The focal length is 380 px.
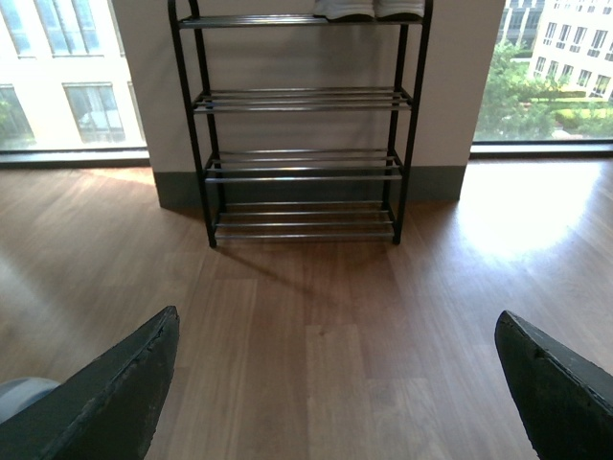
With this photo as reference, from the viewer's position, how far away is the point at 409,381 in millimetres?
657

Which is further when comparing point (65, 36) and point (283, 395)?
point (65, 36)

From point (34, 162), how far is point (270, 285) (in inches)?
44.39

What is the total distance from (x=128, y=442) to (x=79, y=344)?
783 mm

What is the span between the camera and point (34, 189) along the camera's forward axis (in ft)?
4.21

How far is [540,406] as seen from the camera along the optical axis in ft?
0.26

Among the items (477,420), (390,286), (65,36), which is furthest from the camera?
(65,36)

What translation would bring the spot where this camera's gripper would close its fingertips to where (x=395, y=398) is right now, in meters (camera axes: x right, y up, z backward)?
(0.139, -0.250, -0.531)

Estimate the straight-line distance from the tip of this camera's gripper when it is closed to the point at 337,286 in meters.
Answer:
0.77

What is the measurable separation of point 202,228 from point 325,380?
23.21 inches

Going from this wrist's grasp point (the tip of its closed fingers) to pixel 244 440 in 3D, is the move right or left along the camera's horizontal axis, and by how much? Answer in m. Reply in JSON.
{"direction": "left", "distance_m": 0.103}

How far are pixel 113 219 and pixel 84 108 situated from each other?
53.9cm

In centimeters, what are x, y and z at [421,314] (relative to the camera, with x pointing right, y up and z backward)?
(23.8, -16.6, -78.8)

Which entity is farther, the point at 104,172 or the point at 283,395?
the point at 104,172

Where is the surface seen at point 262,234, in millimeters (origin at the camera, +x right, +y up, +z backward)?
(-121, 1, -1054)

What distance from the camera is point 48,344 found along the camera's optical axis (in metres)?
0.73

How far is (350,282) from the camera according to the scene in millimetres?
874

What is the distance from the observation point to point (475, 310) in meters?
0.80

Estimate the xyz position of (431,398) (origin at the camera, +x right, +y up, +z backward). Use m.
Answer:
(0.207, -0.272, -0.629)

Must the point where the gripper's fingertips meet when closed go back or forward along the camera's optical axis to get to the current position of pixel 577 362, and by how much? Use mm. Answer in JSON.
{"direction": "back", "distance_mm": 23}

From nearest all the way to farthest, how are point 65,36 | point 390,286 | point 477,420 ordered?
point 477,420
point 390,286
point 65,36

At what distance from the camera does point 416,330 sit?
753 millimetres

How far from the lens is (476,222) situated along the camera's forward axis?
1087 millimetres

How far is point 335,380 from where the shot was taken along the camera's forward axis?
661 mm

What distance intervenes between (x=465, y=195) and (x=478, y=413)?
2.564ft

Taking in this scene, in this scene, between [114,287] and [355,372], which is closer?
[355,372]

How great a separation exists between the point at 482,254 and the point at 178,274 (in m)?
0.75
